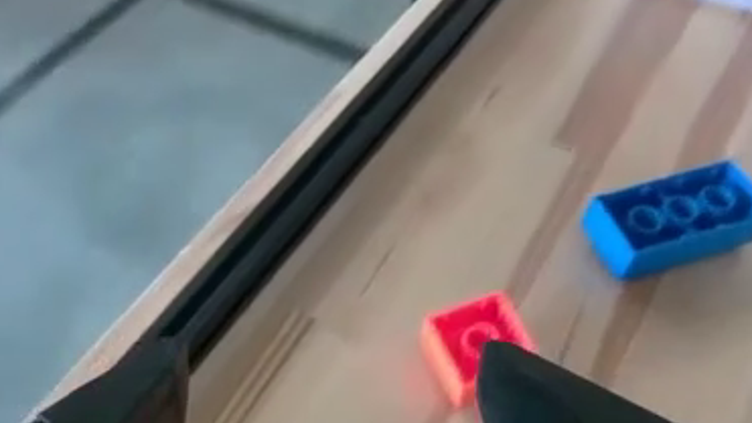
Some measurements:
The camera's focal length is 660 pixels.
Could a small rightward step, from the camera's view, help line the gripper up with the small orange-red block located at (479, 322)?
Yes
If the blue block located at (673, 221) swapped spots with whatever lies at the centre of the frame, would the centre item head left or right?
Right
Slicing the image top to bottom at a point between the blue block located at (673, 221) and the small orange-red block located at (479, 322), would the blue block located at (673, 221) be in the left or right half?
Right
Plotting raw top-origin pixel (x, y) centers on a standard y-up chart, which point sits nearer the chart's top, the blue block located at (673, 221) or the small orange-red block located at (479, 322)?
The small orange-red block
